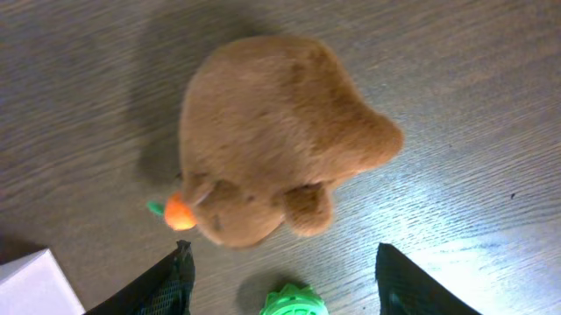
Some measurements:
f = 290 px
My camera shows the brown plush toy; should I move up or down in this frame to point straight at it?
Up

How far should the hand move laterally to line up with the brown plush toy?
0.002 m to the right

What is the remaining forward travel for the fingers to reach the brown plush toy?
Approx. 0.039 m

